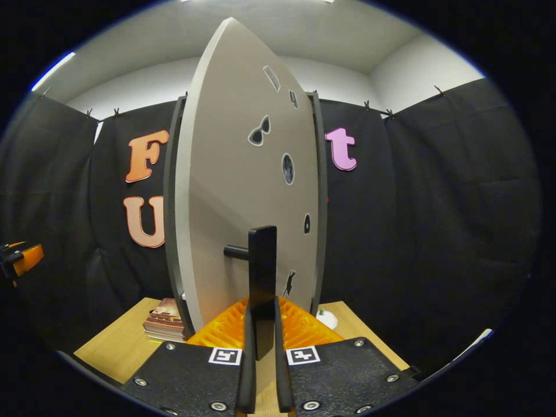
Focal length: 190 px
depth of pixel (x=393, y=212) = 1033 mm
depth of the black door handle near (x=262, y=273) = 124 mm
depth of pixel (x=335, y=324) = 571 mm
depth of the cabinet door near (x=237, y=191) = 167 mm
depth of pixel (x=298, y=271) = 335 mm
